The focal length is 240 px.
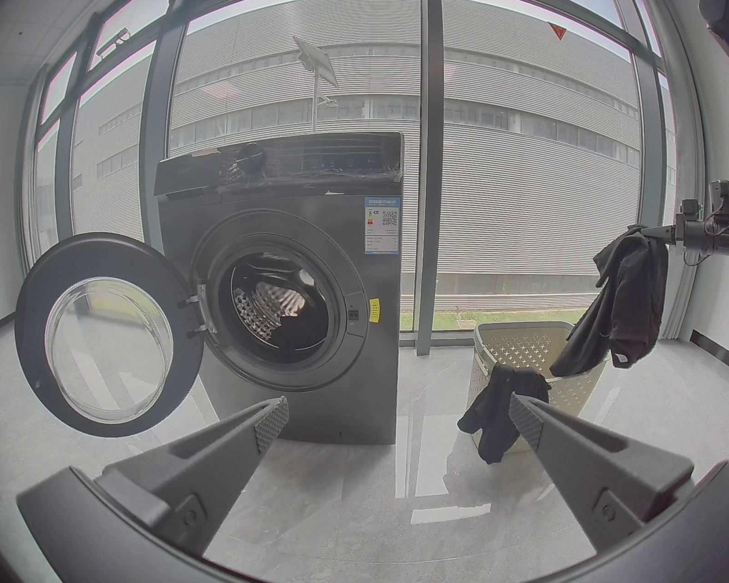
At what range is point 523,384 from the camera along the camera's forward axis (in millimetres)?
442

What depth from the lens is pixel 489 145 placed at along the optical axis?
870 millimetres

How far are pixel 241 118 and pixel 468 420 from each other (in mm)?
1530

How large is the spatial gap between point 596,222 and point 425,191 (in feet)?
3.47

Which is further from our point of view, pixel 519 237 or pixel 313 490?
pixel 519 237

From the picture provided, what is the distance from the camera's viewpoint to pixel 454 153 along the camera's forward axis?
0.90m

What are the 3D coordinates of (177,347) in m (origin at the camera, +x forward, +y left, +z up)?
(0.487, 0.448, -0.136)

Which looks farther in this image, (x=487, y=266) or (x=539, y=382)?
(x=487, y=266)

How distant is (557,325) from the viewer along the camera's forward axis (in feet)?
2.13

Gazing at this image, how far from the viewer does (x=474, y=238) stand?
1.03m

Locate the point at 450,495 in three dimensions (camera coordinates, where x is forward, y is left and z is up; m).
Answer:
(0.490, -0.212, -0.552)

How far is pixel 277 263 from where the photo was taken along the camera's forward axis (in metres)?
0.55

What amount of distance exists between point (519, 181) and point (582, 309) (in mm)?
921

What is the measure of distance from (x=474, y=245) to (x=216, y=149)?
1056 mm

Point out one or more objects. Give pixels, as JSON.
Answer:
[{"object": "drum", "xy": [270, 309]}]

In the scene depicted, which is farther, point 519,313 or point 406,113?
point 519,313

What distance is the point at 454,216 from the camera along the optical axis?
3.296 ft

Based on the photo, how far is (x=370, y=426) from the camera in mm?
634
